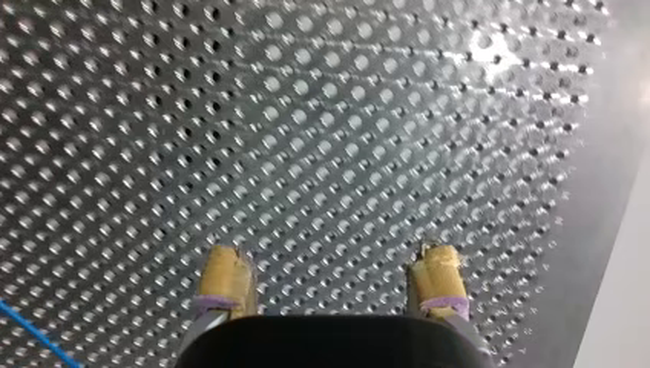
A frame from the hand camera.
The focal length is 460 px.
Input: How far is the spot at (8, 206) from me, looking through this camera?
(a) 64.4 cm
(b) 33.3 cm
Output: b
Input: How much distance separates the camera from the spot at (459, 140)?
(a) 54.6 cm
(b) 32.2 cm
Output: b
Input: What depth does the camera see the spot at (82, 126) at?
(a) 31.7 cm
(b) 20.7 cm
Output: a
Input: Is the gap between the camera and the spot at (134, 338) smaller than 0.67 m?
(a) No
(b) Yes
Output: b
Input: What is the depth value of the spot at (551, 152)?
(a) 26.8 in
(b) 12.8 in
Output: b
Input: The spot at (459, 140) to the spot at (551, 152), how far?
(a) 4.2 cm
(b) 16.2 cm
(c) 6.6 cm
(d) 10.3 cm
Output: c
